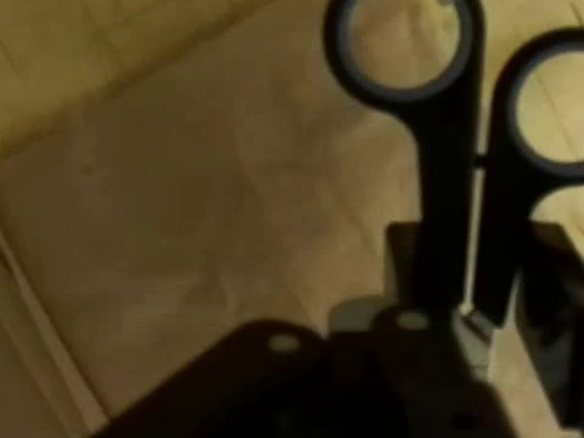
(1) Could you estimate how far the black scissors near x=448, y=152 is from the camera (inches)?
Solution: 6.4
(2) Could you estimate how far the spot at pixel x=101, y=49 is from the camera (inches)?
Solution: 8.7
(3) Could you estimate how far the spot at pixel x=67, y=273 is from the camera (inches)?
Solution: 9.0
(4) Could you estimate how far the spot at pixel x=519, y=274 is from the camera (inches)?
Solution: 6.6
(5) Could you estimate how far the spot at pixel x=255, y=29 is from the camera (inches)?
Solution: 8.7
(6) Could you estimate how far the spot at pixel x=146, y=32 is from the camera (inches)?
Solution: 8.7
